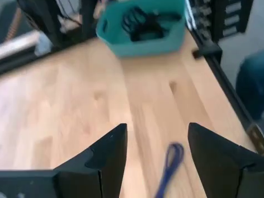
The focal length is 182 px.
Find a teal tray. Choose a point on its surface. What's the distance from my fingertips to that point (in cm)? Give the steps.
Where the fingertips would meet: pixel (160, 130), depth ~ 11.0 cm
Teal tray: pixel (142, 42), depth ~ 40.5 cm
Forward = object depth - fingertip depth = 40.5 - 11.0 = 29.5 cm
Right of the fingertips ~ -1.3 cm
Down from the fingertips ~ -14.5 cm
Total distance = sqrt(forward**2 + right**2 + down**2) = sqrt(29.5**2 + (-1.3)**2 + (-14.5)**2) = 32.9 cm
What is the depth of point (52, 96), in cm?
46.8
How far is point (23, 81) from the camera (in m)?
0.534
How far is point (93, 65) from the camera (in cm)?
48.4
